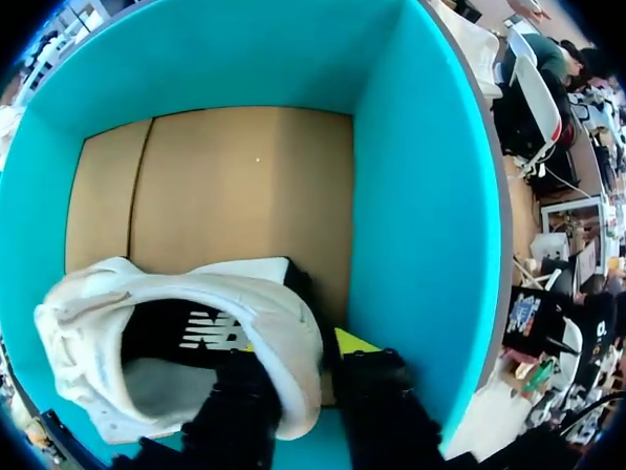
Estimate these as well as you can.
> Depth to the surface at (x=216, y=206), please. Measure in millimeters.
Maybe 171mm.
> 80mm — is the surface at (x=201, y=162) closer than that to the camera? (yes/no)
No
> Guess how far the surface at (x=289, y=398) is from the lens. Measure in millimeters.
Roughly 70mm.
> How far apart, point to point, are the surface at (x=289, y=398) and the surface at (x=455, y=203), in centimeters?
9.3cm or so.
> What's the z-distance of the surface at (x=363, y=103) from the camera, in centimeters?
It's roughly 15.7cm from the lens.
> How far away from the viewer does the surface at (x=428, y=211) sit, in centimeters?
Roughly 7.7cm from the viewpoint.
